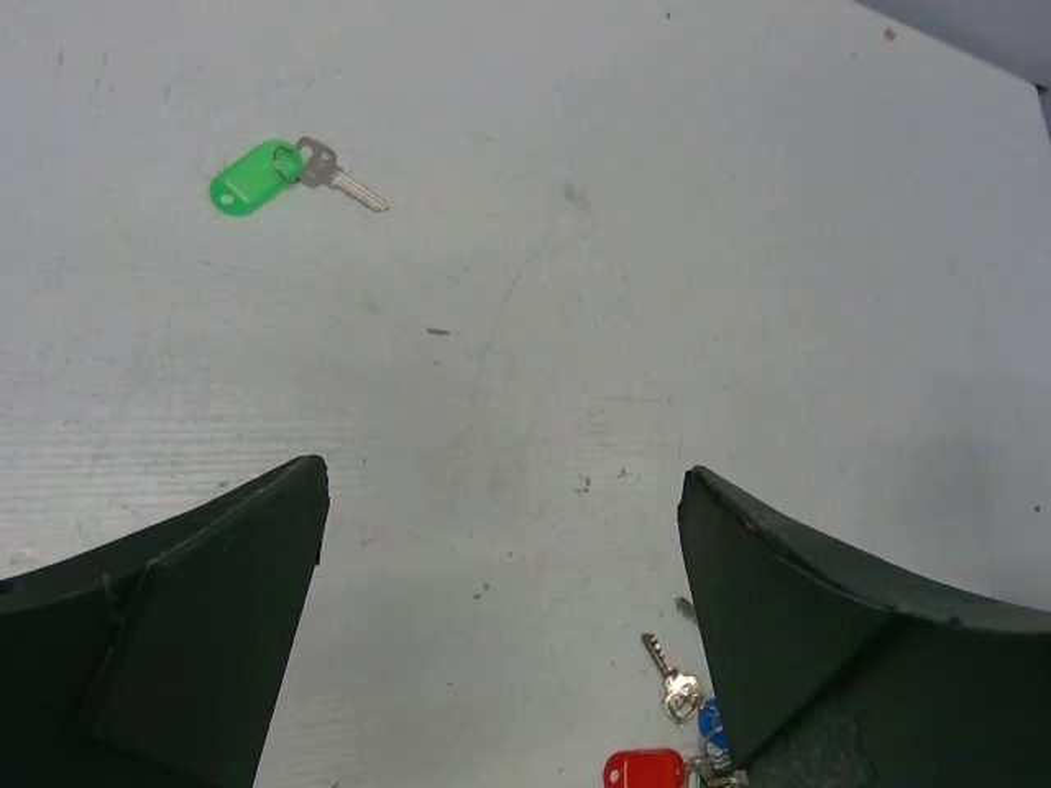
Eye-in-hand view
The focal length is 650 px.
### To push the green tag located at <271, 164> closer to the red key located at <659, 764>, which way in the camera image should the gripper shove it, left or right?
right

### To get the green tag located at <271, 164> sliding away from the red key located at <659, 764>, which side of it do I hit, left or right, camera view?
right

